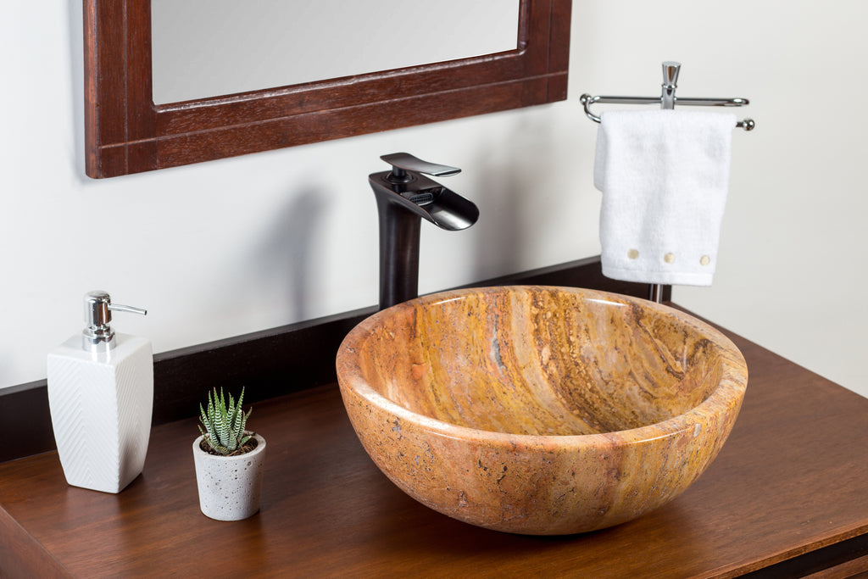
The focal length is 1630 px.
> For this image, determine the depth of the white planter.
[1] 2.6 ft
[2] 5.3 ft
[2]
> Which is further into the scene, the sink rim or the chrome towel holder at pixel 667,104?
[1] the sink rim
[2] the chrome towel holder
[2]
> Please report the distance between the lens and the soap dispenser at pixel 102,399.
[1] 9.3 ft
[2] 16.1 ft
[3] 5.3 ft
[3]
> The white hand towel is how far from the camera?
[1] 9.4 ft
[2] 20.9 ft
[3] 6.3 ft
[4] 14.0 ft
[3]
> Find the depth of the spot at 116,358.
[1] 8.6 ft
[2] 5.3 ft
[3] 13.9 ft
[2]
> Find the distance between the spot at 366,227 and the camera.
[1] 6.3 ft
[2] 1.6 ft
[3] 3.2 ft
[1]
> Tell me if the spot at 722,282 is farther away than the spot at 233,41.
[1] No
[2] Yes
[2]
